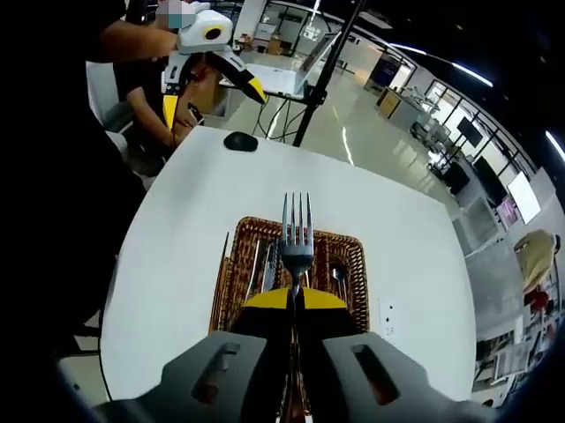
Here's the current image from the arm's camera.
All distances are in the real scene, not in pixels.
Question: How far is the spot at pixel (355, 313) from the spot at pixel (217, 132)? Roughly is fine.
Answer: approximately 61 centimeters

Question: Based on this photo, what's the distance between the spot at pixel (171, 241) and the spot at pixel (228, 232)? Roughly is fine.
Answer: approximately 12 centimeters

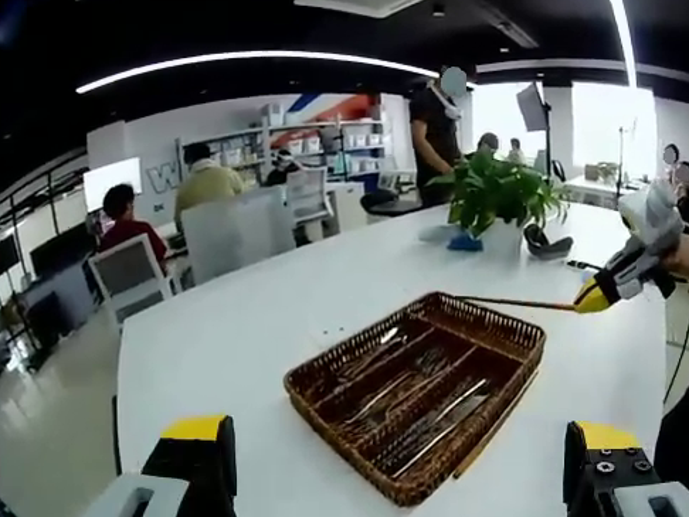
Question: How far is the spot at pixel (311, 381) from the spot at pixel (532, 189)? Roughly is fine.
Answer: approximately 71 centimeters

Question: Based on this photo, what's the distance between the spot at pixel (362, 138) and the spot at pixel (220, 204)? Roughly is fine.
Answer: approximately 466 centimeters

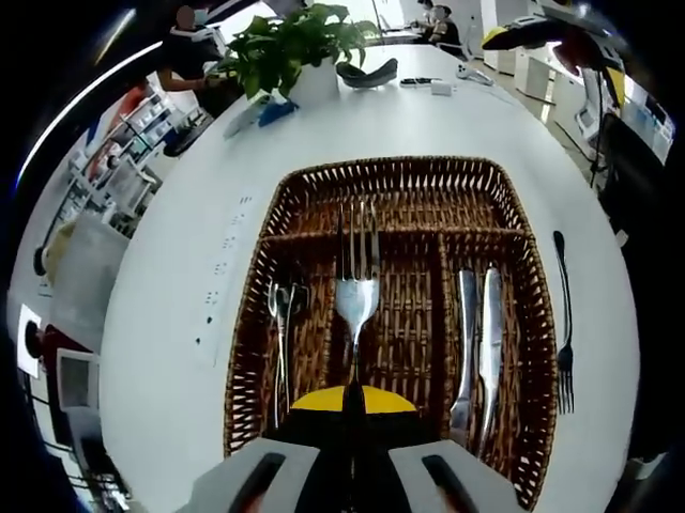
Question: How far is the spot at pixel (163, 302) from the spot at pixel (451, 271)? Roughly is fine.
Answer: approximately 43 centimeters

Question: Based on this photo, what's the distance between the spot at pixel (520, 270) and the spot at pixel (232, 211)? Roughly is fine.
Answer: approximately 40 centimeters

